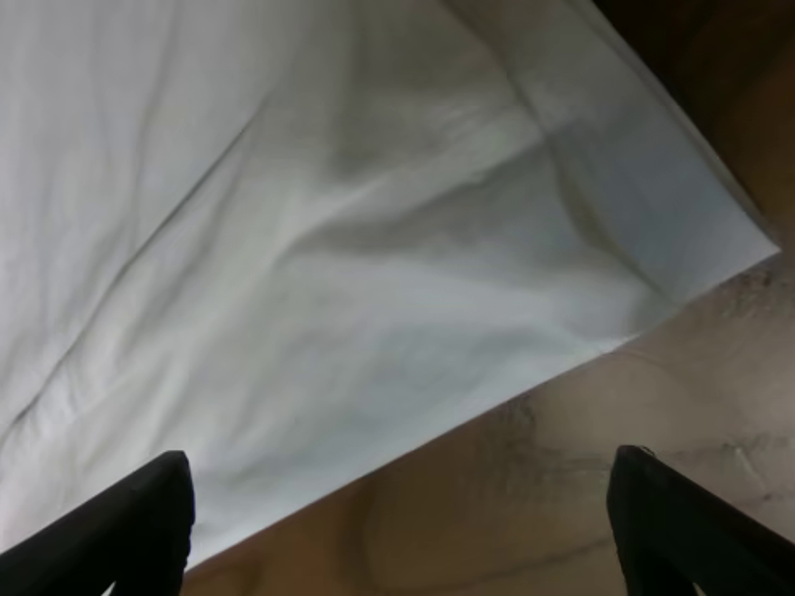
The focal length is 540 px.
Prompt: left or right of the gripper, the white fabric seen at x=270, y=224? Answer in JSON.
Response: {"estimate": "left"}

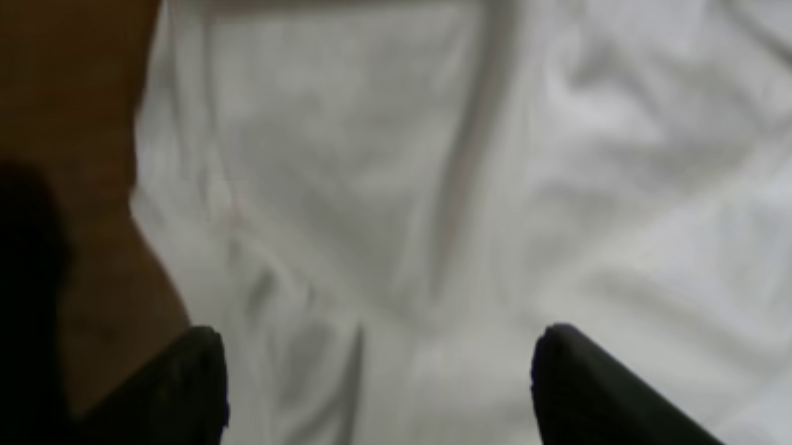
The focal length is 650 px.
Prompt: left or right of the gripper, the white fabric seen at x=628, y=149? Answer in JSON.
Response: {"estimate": "right"}

